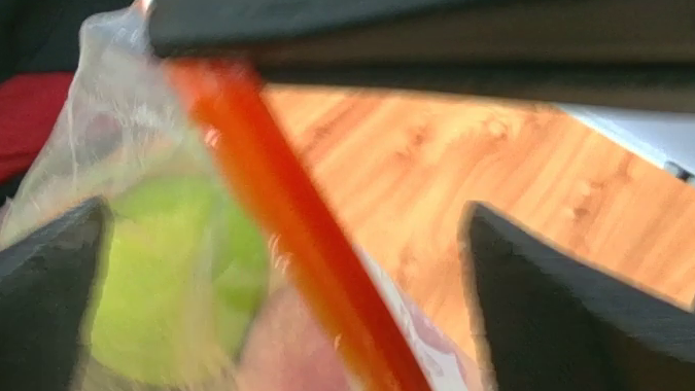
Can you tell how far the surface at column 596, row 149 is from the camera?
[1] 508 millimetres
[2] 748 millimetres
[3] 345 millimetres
[1]
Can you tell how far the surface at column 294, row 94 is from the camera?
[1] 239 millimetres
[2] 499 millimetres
[2]
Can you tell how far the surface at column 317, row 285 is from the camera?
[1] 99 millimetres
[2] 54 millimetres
[1]
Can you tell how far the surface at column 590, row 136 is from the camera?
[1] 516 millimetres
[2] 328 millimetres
[1]
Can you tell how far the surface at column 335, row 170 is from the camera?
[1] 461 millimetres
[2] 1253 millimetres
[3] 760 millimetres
[1]
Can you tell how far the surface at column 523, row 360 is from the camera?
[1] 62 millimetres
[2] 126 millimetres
[2]
